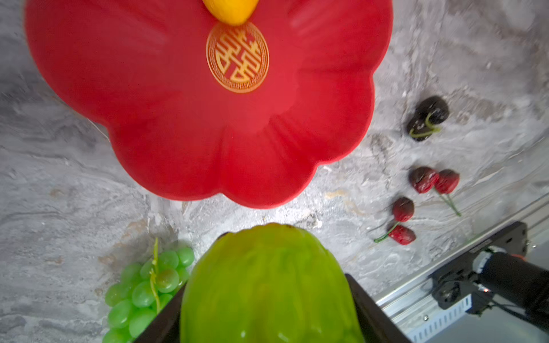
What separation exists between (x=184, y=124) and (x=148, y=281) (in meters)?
0.131

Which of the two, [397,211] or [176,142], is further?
[397,211]

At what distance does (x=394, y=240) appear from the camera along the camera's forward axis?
0.276 metres

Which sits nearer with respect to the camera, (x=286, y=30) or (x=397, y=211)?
(x=286, y=30)

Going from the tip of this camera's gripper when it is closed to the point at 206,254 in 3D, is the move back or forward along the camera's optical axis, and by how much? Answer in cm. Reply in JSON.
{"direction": "back", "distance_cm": 1.9}

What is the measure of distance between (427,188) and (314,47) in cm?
21.9

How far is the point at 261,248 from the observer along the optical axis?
2.70 inches

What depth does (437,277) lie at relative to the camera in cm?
30.5

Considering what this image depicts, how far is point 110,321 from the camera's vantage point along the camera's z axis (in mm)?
153

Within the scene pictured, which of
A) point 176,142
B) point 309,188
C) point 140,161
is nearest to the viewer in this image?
point 140,161

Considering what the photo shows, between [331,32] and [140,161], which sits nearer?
[140,161]

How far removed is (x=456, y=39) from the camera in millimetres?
242

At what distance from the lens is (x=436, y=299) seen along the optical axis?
0.312 m

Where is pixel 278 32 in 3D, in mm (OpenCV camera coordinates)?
(9, -133, 189)

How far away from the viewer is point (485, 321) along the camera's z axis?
365mm

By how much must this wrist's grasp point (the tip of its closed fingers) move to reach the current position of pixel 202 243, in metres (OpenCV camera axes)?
(-0.072, 0.017, 0.118)

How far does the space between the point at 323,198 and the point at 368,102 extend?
0.111m

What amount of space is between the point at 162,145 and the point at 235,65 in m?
0.098

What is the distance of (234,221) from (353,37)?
20.9 centimetres

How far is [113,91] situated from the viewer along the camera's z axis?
143 millimetres

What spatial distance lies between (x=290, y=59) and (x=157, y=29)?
0.398ft

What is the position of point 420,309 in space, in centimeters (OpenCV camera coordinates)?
(25.0, 20.4, 31.6)

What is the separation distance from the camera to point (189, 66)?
0.176 metres

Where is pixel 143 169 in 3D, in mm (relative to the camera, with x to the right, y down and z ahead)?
(-93, -5, 143)

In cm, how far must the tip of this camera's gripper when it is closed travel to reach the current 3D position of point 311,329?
4.2

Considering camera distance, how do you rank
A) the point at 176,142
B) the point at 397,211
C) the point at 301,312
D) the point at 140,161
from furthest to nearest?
the point at 397,211 > the point at 176,142 > the point at 140,161 > the point at 301,312

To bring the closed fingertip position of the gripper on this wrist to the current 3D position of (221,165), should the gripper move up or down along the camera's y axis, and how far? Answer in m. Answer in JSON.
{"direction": "up", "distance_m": 0.060}
